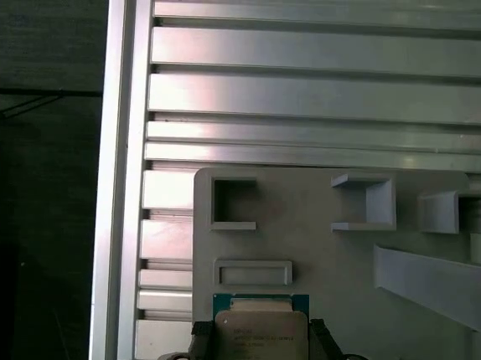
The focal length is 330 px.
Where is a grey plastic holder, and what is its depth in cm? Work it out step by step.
Location: (466, 211)
Opposite edges: (458, 190), (458, 232)
Apparent size = 232 − 190 = 42 px
Real size ≈ 2.8 cm
Depth = focal length × real size ÷ apparent size = 330 × 2.8 ÷ 42 = 22.0 cm
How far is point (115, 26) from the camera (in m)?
0.272
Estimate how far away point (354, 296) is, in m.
0.257
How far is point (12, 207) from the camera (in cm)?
111.1
